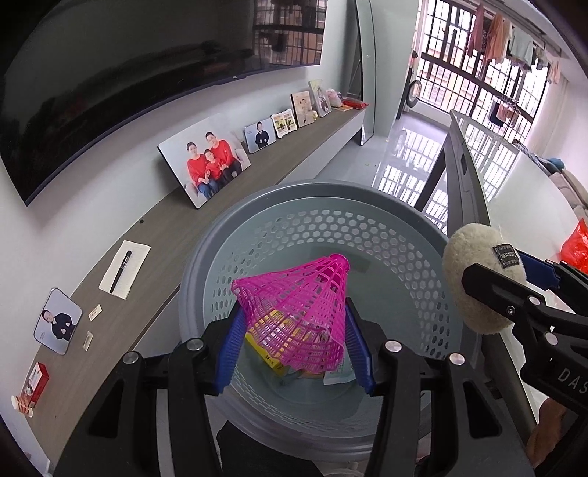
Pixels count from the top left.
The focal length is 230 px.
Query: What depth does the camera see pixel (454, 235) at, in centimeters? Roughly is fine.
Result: It's roughly 12 cm from the lens.
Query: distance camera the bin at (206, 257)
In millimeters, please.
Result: The camera is 172 mm from the bin at (206, 257).
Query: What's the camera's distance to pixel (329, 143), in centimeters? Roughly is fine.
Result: It's roughly 108 cm from the lens.
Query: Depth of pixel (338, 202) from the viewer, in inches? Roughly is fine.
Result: Close to 10 in.
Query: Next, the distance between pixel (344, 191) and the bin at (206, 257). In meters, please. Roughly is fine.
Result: Estimated: 0.17 m.
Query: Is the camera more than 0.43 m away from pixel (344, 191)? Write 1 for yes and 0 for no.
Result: 0
